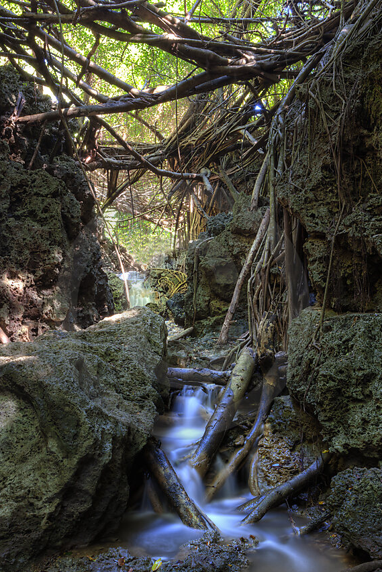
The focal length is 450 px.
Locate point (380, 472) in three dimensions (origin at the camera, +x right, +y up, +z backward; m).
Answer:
(1.20, -1.18, -2.83)

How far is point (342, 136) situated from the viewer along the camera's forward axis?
3815mm

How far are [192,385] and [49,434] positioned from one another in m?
2.59

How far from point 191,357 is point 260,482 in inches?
119

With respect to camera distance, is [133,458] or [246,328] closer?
[133,458]

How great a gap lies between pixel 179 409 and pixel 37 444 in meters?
2.30

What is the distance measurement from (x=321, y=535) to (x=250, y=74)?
529cm

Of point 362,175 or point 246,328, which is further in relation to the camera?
point 246,328

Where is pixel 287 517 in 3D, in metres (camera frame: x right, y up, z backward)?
(0.70, -1.68, -3.24)

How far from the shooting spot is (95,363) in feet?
11.9

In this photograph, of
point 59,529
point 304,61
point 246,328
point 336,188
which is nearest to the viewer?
point 59,529

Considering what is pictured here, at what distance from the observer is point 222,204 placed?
1052 cm

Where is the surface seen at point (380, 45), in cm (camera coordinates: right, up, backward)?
(146, 185, -357)

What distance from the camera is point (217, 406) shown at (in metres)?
4.40

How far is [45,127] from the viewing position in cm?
550

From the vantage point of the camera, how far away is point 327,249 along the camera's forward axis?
3987mm

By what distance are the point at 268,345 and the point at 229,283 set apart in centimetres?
305

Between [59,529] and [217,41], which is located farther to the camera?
[217,41]

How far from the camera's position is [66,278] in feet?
17.3

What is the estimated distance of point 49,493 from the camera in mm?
2610

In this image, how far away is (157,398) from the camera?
3.96m

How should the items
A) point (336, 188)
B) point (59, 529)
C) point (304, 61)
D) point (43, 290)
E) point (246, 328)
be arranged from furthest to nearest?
1. point (246, 328)
2. point (304, 61)
3. point (43, 290)
4. point (336, 188)
5. point (59, 529)

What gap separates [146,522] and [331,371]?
1756mm
